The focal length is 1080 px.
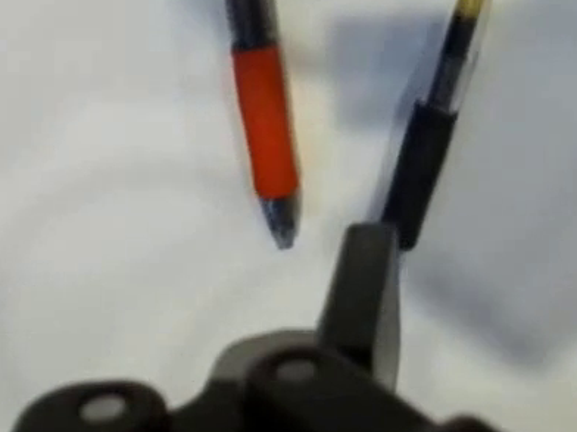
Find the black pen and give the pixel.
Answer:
(464, 28)

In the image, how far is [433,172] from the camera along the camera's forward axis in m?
0.265

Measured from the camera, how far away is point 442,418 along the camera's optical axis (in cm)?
31.1

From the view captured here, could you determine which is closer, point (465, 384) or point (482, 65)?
point (482, 65)

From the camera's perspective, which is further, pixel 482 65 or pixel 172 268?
pixel 172 268

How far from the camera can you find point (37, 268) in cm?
28.6

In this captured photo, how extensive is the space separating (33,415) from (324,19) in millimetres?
159

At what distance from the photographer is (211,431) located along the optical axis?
0.119 metres

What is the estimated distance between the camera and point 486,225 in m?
0.284

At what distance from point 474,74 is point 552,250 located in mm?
57

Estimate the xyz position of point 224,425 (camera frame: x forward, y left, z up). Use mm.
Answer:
(119, 6, -22)

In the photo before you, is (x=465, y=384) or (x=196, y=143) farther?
(x=465, y=384)

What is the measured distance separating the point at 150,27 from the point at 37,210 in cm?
5.5

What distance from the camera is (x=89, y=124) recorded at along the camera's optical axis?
269 millimetres

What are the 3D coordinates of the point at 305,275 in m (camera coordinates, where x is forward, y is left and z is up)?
(0.289, -0.005, -0.016)

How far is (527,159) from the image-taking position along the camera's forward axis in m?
0.276

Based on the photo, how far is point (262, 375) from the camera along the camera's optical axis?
118 millimetres
